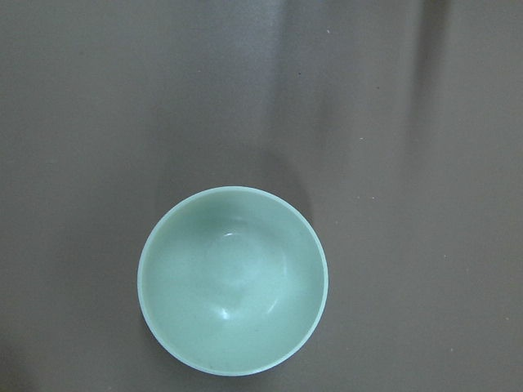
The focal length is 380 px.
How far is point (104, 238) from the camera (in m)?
0.318
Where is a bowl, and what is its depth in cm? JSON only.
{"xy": [233, 281], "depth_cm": 31.8}
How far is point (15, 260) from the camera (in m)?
0.314
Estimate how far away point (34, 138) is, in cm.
31.4
